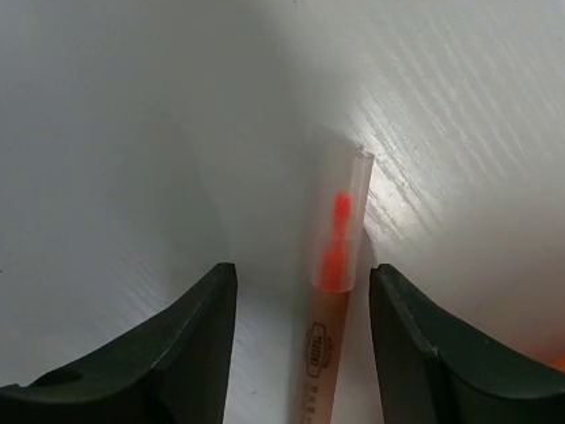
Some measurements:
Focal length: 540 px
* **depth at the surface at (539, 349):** 16.6 cm
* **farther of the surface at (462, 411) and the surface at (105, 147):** the surface at (105, 147)
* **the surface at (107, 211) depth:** 14.6 cm
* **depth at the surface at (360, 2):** 13.4 cm
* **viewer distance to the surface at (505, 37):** 13.8 cm
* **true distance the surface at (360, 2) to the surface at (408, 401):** 9.6 cm
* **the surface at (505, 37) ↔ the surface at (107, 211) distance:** 11.6 cm
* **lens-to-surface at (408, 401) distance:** 9.4 cm
